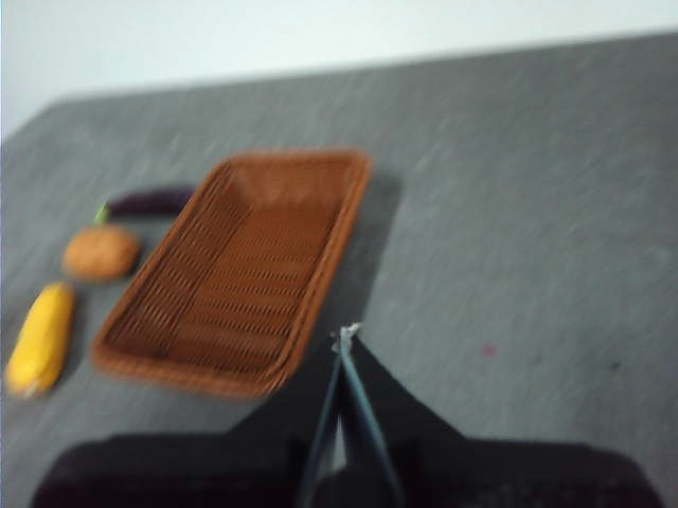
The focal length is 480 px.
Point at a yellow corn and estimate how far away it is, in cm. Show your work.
Position in the image: (40, 338)
Opposite edges: (23, 397), (65, 283)
Apparent size = sqrt((65 - 23)^2 + (397 - 283)^2) = 121 px
Physical size: about 12.5 cm
Distance from the camera = focal length * physical size / apparent size = 480 * 12.5 / 121 = 49.6 cm
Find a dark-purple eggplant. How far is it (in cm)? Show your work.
Position in the image: (143, 202)
Opposite edges: (146, 189), (148, 217)
Apparent size = sqrt((148 - 146)^2 + (217 - 189)^2) = 28 px
Physical size: about 3.5 cm
Distance from the camera = focal length * physical size / apparent size = 480 * 3.5 / 28 = 60.0 cm
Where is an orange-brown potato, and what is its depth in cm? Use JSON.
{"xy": [101, 254], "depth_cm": 51.9}
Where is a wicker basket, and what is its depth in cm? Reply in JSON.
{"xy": [238, 269], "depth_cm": 50.1}
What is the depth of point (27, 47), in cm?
87.4
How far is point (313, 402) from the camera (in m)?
0.09
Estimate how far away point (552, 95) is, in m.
0.58
